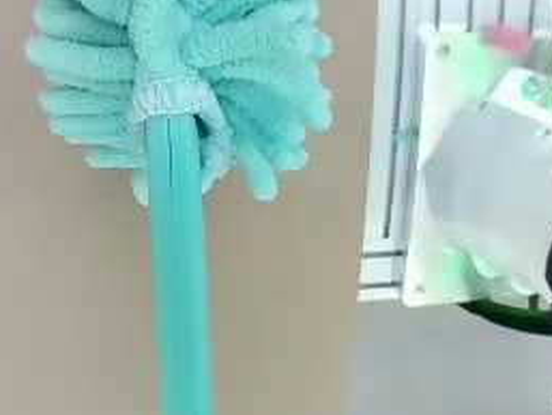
Measured in 3D, the distance from the point at (39, 220) to the point at (67, 48) is 32.1 centimeters.
Measured in 3D, the distance from the point at (112, 87) to the point at (226, 44) is 2.3 centimeters.
Measured in 3D, the distance from the point at (424, 362) to the point at (366, 282) is 105.1 centimeters.
